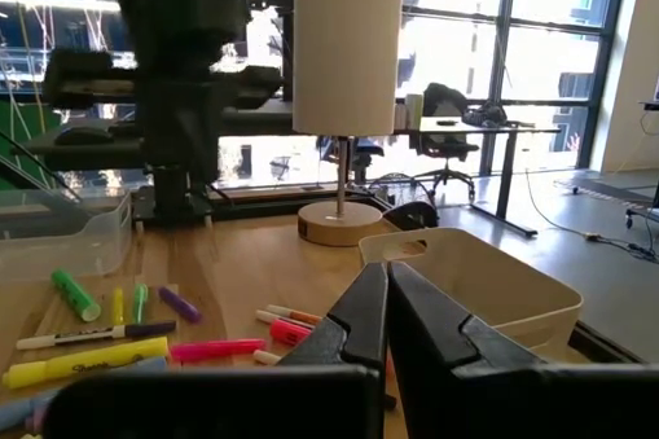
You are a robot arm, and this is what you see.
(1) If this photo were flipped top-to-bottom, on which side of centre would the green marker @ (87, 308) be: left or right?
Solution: left
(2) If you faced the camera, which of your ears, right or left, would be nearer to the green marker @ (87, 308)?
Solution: right
